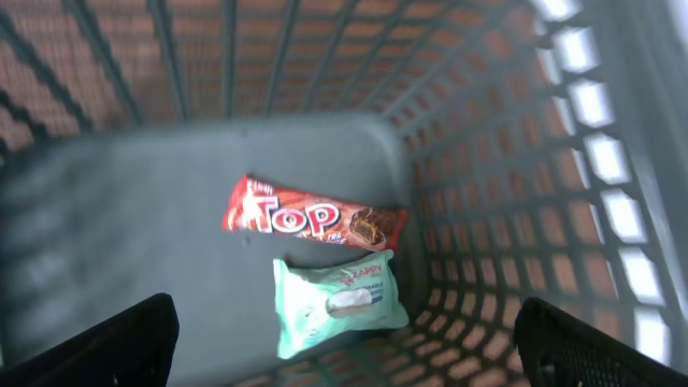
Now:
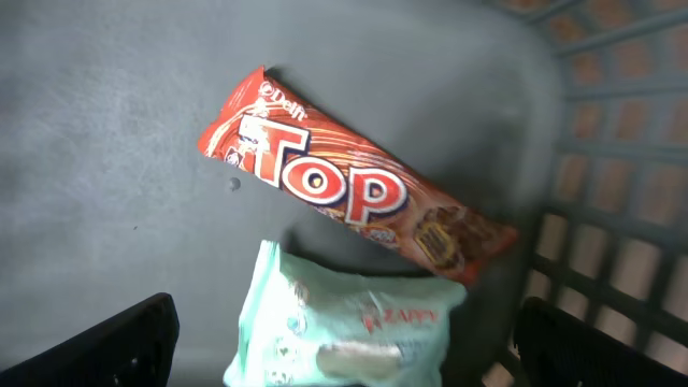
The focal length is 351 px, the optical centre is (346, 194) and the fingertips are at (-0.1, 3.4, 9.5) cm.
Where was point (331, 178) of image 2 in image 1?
[297, 216]
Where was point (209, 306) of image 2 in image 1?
[254, 317]
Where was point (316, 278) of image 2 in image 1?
[310, 273]
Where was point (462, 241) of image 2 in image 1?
[377, 224]
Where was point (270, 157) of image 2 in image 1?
[263, 216]
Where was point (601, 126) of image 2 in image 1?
[414, 143]
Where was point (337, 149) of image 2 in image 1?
[294, 201]
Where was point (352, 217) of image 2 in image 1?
[315, 232]
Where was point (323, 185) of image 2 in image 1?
[294, 221]
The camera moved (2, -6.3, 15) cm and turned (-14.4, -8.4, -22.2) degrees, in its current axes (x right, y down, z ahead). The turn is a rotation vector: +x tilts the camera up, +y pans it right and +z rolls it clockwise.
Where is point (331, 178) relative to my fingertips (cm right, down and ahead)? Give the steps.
In image 1: (297, 216)
Lens distortion: small
With the camera's turn undone = (297, 216) rotated by (14.4, 8.4, 22.2) degrees = (360, 119)
Shift in y = 119 - 178 = -59 px
Pixels from centre = 119 - 194 = -75 px
Depth = (focal length × move down - pixels from centre × move ahead) / shift = (351 × (-6.3) - (-75) × 15) / (-59) = (-2211.3 - (-1125)) / (-59) = -1086.3 / (-59) = 18.4 cm
Right of the camera = (x - centre x) × depth / focal length = (331 - 346) × 18.4 / 351 = -0.8 cm
Down from the camera = (y - centre y) × depth / focal length = (178 - 194) × 18.4 / 351 = -0.8 cm
Offset = (right, down, depth) - fingertips = (-0.8, -0.8, 18.4) - (-0.1, 3.4, 9.5) = (-0.7, -4.2, 8.9) cm
Between the fingers? no
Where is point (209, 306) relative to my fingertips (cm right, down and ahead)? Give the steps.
In image 1: (254, 317)
Lens distortion: small
With the camera's turn undone = (254, 317) rotated by (14.4, 8.4, 22.2) degrees = (289, 193)
Shift in y = 193 - 306 = -113 px
Pixels from centre = 193 - 194 = -1 px
Depth = (focal length × move down - pixels from centre × move ahead) / shift = (351 × (-6.3) - (-1) × 15) / (-113) = (-2211.3 - (-15)) / (-113) = -2196.3 / (-113) = 19.4 cm
Right of the camera = (x - centre x) × depth / focal length = (209 - 346) × 19.4 / 351 = -7.6 cm
Down from the camera = (y - centre y) × depth / focal length = (306 - 194) × 19.4 / 351 = 6.2 cm
Offset = (right, down, depth) - fingertips = (-7.6, 6.2, 19.4) - (-0.1, 3.4, 9.5) = (-7.5, 2.8, 9.9) cm
Between the fingers? no
